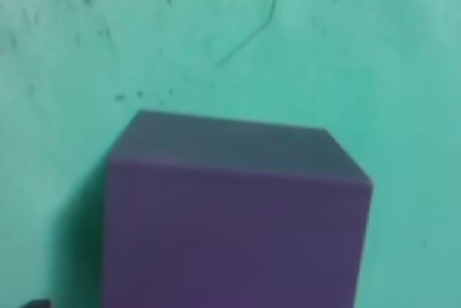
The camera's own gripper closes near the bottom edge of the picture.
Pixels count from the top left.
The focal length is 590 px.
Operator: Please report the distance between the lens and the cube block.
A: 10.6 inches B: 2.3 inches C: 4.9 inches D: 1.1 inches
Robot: C
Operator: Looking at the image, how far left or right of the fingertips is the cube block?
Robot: left by 0.3 inches
